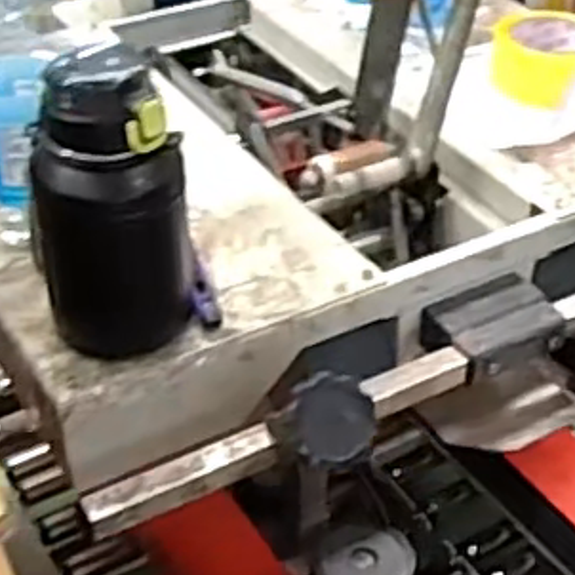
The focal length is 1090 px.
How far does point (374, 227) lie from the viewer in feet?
3.369

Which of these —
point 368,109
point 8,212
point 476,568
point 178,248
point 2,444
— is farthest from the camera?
point 2,444

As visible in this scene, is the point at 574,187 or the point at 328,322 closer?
the point at 328,322

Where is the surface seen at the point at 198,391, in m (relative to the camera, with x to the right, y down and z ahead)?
(-0.063, 0.074, 0.778)

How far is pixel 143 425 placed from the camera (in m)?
0.763

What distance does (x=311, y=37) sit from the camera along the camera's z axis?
119.7 cm

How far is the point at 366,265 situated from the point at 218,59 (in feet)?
1.602

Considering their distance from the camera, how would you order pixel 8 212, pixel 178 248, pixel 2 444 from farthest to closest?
pixel 2 444
pixel 8 212
pixel 178 248

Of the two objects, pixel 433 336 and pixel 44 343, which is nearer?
pixel 44 343

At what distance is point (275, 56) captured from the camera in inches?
46.58

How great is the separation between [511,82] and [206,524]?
20.83 inches

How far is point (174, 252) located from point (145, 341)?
0.211ft

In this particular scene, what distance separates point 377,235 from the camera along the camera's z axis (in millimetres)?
1006

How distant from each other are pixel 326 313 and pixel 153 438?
15.7cm

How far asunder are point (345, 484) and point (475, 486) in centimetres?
15.3

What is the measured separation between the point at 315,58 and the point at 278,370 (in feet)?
1.509

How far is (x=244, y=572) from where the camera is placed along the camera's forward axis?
3.455 ft

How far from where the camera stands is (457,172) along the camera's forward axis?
980 mm

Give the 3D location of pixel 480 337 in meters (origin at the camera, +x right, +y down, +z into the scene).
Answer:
(0.149, 0.039, 0.835)

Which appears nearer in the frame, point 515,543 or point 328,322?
point 328,322

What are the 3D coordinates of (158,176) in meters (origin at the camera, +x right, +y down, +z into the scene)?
(-0.082, -0.071, 0.705)

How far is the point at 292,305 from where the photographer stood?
0.809m

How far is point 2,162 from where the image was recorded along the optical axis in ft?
2.696
